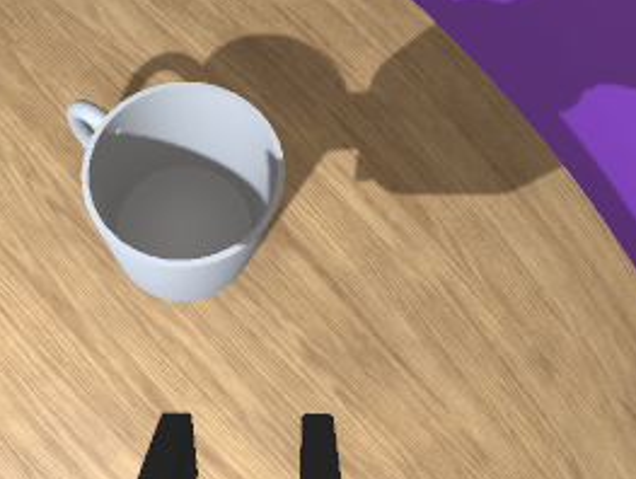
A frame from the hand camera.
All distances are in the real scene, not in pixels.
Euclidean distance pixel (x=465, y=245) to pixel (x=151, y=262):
23 centimetres
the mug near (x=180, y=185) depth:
32 centimetres
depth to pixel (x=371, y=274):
34 centimetres
